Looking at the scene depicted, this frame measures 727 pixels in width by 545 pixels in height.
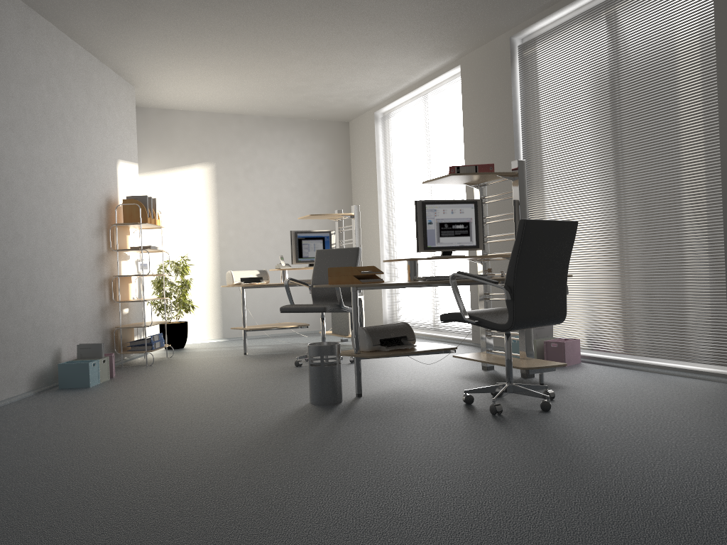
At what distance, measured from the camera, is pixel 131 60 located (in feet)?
20.3

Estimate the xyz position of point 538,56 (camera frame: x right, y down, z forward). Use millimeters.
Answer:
(1554, -1920, 5592)

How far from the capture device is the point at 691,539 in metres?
1.79

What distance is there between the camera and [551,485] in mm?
2290

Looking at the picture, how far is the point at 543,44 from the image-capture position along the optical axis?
5533 millimetres

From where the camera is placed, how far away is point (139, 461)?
2815 mm

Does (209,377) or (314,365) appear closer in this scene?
(314,365)

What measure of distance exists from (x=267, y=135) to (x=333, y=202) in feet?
4.26

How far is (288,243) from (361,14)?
12.8 ft

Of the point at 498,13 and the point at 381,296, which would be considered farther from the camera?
the point at 381,296

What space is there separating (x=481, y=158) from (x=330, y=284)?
2.78 metres

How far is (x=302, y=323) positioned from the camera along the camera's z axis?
22.4 ft

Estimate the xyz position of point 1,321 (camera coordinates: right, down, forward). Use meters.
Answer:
(-2.52, 0.34, 4.38)

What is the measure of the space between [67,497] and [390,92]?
628 centimetres

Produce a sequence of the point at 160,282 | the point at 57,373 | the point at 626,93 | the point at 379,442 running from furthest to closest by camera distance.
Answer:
the point at 160,282 → the point at 57,373 → the point at 626,93 → the point at 379,442

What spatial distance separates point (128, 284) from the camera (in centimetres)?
645

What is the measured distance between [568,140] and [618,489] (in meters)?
3.71

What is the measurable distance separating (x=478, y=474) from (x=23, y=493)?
1772 mm

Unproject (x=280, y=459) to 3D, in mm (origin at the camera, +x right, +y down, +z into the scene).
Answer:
(-365, 819, 2756)

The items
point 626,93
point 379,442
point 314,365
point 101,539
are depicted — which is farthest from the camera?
point 626,93

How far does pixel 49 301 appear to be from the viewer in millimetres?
5025

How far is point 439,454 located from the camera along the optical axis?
2728 millimetres

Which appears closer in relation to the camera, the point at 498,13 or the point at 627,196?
the point at 627,196
